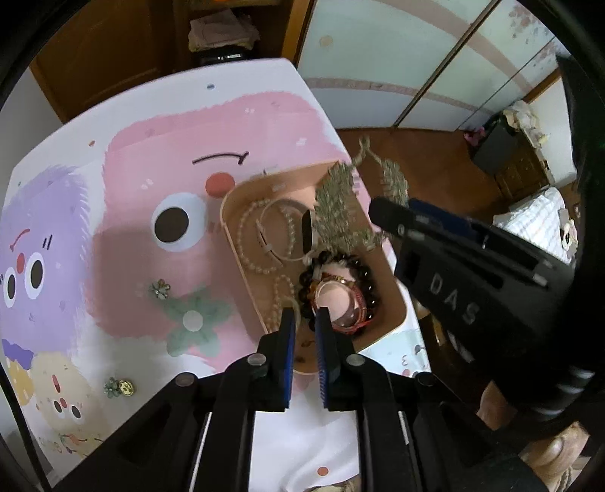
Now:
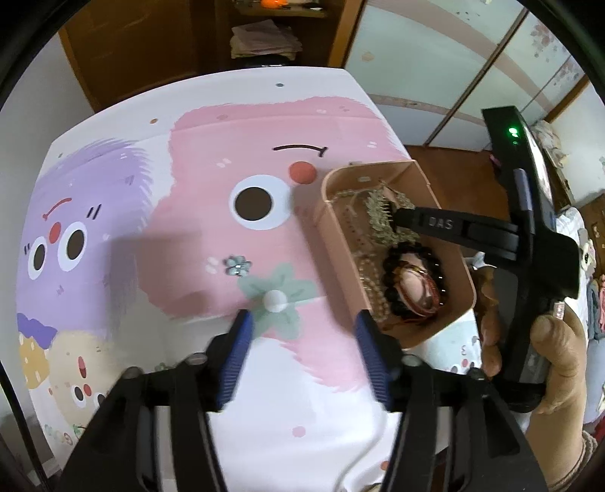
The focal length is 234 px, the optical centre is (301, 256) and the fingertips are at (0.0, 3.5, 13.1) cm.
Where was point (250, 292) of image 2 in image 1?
[171, 314]
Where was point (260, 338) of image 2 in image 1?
[184, 355]
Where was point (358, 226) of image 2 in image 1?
[267, 241]
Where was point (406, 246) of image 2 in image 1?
[326, 257]
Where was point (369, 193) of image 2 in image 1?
[281, 203]
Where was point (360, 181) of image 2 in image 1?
[274, 190]
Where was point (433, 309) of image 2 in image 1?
[355, 326]
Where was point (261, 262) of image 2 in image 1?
[179, 284]
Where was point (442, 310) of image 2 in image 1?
[372, 322]
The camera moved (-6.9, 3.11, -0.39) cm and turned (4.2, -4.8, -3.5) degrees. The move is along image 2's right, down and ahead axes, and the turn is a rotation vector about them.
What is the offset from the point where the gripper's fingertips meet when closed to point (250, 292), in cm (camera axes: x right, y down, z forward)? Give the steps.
In image 1: (171, 314)
Lens distortion: too large to triangulate
Depth ≈ 21.2 cm
Right of the camera ≈ -4.8 cm
Down from the camera ≈ 3.3 cm
Offset = (right, down, depth) - fingertips = (-4.8, 3.3, 21.2) - (0.0, 3.5, 13.1) = (-4.8, -0.2, 8.1) cm
Between the fingers? no
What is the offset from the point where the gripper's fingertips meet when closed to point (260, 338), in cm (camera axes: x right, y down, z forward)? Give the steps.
In image 1: (184, 355)
Lens distortion: too large to triangulate
Depth ≈ 20.1 cm
Right of the camera ≈ -3.7 cm
Down from the camera ≈ 7.4 cm
Offset = (right, down, depth) - fingertips = (-3.7, 7.4, 20.1) - (0.0, 3.5, 13.1) = (-3.7, 3.9, 7.0) cm
Between the fingers? no
